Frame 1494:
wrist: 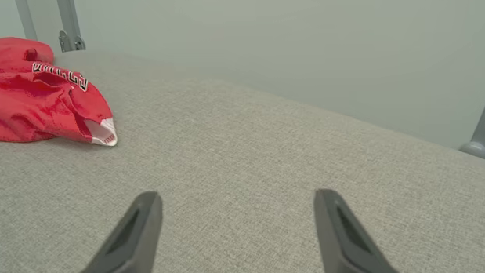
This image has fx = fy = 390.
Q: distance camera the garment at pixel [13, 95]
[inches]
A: approximately 13.1in
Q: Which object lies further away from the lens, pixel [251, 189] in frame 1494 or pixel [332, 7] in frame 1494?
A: pixel [332, 7] in frame 1494
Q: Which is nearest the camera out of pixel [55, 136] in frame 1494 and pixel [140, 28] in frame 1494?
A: pixel [55, 136] in frame 1494
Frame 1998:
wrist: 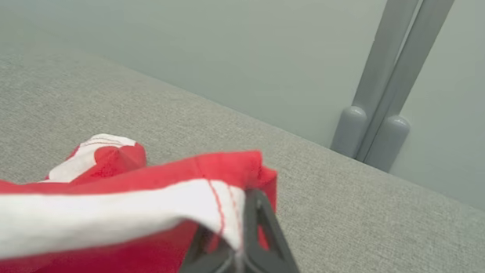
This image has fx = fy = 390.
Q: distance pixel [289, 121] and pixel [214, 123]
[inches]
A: approximately 14.0in
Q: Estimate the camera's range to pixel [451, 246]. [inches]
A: approximately 9.5in
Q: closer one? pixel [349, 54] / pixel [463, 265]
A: pixel [463, 265]
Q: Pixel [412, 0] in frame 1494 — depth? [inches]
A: approximately 22.0in
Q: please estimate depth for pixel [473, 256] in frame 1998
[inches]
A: approximately 9.3in
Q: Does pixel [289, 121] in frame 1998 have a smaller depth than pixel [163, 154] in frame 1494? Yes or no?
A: no
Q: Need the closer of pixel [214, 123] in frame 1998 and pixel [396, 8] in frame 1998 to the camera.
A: pixel [214, 123] in frame 1998
